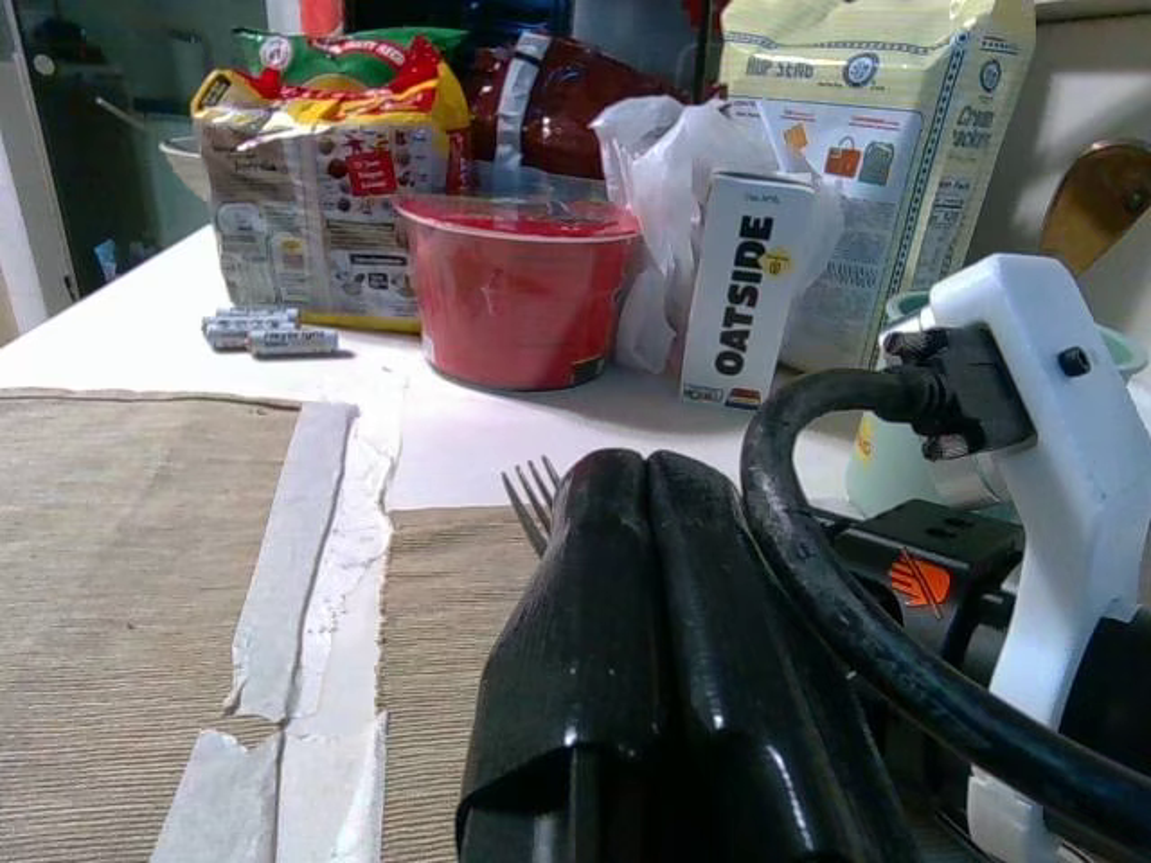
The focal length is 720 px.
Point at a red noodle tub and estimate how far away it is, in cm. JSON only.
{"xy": [517, 277], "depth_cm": 35.3}
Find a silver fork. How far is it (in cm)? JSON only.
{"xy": [533, 513], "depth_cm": 28.0}
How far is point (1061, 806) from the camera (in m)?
0.063
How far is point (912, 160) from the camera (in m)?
0.361
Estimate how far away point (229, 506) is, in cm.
26.4
